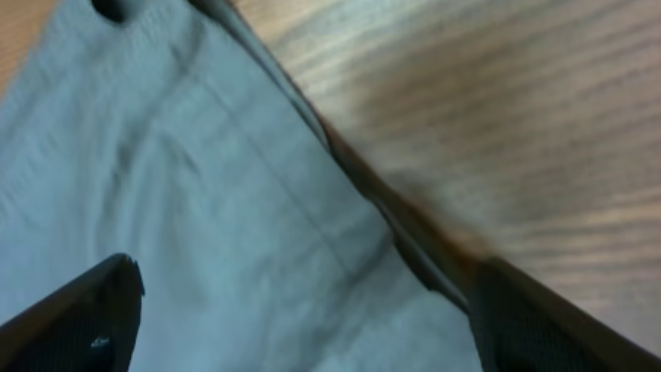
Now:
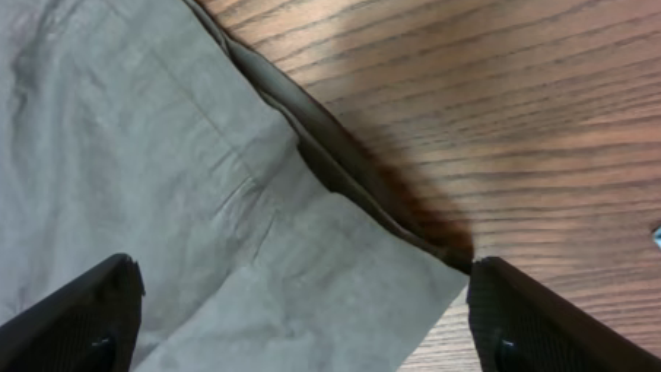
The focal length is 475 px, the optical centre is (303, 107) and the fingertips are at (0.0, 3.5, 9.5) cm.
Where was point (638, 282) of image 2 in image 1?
out of view
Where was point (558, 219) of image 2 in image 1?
[592, 297]
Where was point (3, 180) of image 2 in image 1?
[86, 257]
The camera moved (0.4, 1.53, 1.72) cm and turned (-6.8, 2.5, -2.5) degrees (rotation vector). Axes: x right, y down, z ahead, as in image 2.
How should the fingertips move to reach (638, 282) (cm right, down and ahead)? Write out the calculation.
Same point in image 1: out of view, so can't triangulate
Depth by eye ≈ 21.1 cm
Right of the camera ≈ 15.1 cm
Down from the camera ≈ 7.9 cm
From the fingertips = (right, down, depth) - fingertips = (15.1, 7.9, 21.1) - (0.0, 3.5, 9.5) = (15.1, 4.4, 11.6) cm
Between the fingers? no
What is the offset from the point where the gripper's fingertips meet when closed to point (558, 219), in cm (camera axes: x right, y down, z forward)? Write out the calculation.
Same point in image 1: (592, 297)
Lens distortion: small
Corrected for the turn = (592, 297) rotated by (6.8, -2.5, 2.5) degrees = (547, 242)
Parallax in y = 242 - 219 = 23 px
Pixels from centre = 242 - 107 = 135 px
Depth = (focal length × move down - pixels from centre × move ahead) / parallax = (475 × 1.53 - 135 × 1.72) / 23 = (726.75 - 232.2) / 23 = 494.55 / 23 = 21.5 cm
Right of the camera = (x - centre x) × depth / focal length = (558 - 303) × 21.5 / 475 = 11.5 cm
Down from the camera = (y - centre y) × depth / focal length = (219 - 107) × 21.5 / 475 = 5.1 cm
From the fingertips = (right, down, depth) - fingertips = (11.5, 5.1, 21.5) - (0.0, 3.5, 9.5) = (11.5, 1.6, 12.0) cm
Between the fingers? no
